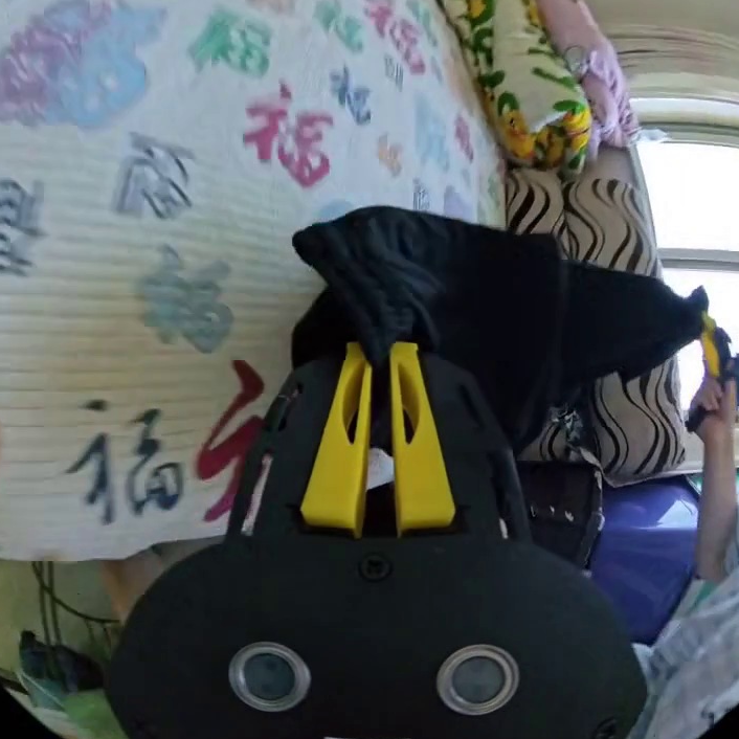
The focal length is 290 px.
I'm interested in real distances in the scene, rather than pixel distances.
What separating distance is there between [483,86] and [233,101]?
37.63 inches

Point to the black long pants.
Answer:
(494, 306)

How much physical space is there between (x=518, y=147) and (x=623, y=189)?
1.387ft

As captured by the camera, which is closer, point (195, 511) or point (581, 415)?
point (195, 511)

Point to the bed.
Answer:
(138, 138)

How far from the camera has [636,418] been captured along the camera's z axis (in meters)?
0.678

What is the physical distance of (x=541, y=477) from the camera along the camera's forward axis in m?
0.730

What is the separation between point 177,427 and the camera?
245mm

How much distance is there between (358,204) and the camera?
0.368 m

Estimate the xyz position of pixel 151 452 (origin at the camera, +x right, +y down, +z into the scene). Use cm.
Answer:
(-20.3, 8.2, 22.7)

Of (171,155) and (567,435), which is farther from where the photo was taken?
(567,435)

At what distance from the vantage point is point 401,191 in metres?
0.427

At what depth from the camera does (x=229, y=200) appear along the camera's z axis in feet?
0.802

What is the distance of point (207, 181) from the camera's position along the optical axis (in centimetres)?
22.3

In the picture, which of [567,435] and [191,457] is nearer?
[191,457]

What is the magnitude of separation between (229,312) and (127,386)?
121 mm

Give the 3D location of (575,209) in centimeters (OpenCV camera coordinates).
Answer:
(71.7, -53.8, 76.5)

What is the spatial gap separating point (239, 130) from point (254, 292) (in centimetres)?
18.1

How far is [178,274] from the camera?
0.740 ft
